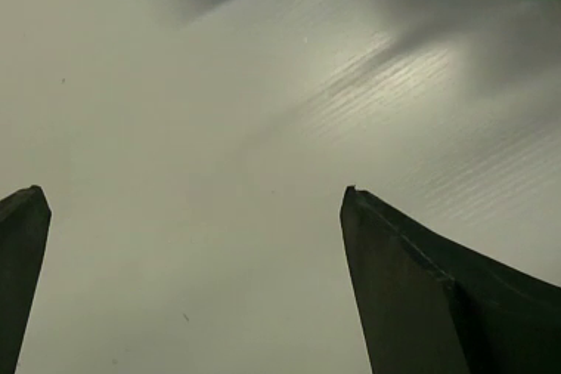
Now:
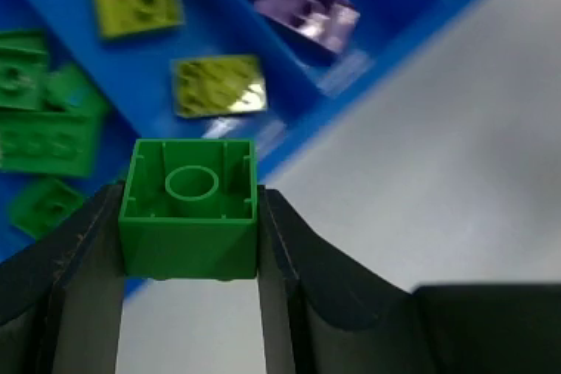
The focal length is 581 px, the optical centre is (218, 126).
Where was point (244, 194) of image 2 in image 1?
moved
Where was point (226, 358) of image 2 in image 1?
[335, 49]
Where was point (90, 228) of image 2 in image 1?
on the gripper
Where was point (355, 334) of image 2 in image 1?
on the gripper
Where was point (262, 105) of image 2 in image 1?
out of view
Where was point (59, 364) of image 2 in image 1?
on the gripper
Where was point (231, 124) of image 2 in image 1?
out of view
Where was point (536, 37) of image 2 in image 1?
out of view
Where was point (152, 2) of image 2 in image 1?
out of view
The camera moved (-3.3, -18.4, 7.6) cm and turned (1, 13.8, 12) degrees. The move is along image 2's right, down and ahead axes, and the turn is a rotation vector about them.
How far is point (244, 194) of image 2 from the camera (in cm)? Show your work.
In image 1: it moved, so can't triangulate
Estimated depth ~ 15.0 cm
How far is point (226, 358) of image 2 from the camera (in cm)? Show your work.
In image 1: (335, 49)
Lens distortion: small
Without the rotation = (335, 49) rotated by (-1, -13.8, -12) degrees = (177, 53)
Shift in y = 53 - 358 = -305 px
Pixels from centre = 53 - 126 = -73 px
Depth = (focal length * move down - pixels from centre * move ahead) / shift = (581 * (-18.4) - (-73) * 7.6) / (-305) = (-10690.4 - (-554.8)) / (-305) = -10135.6 / (-305) = 33.2 cm
